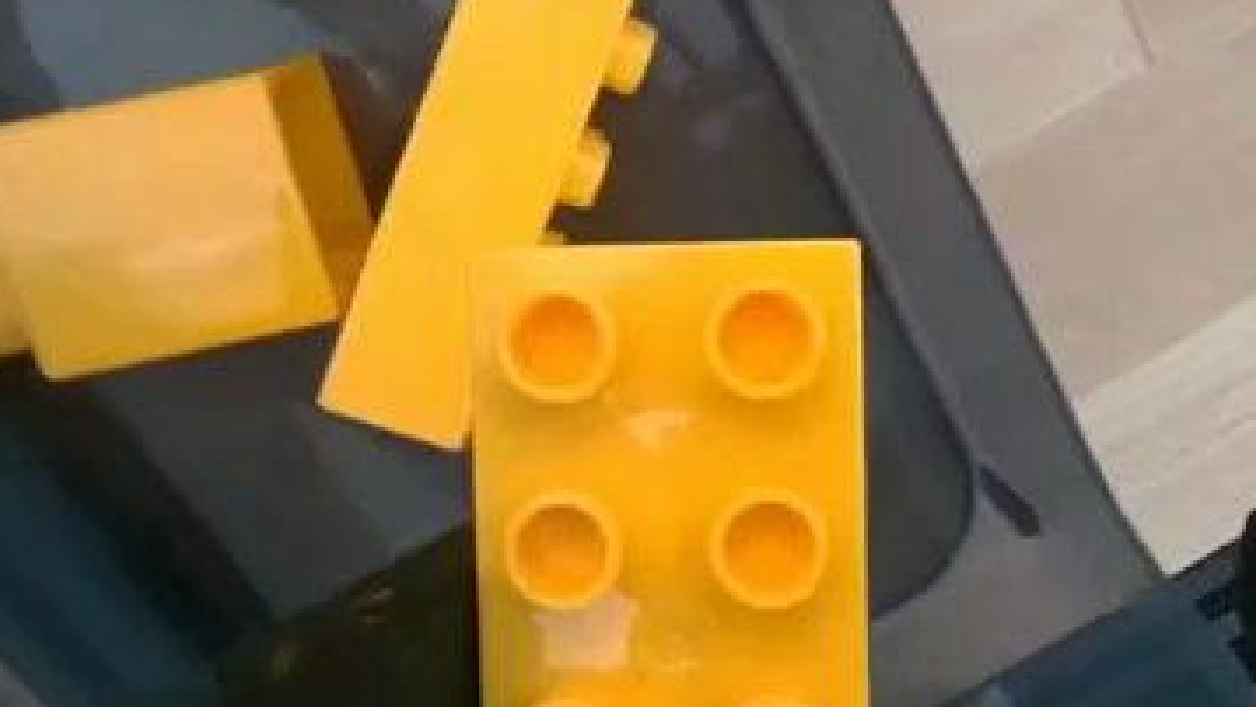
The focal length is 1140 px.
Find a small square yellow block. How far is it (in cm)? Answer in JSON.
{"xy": [173, 208], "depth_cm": 14.7}
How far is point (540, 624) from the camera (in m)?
0.09
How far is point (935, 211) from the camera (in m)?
0.21
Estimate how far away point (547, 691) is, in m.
0.09
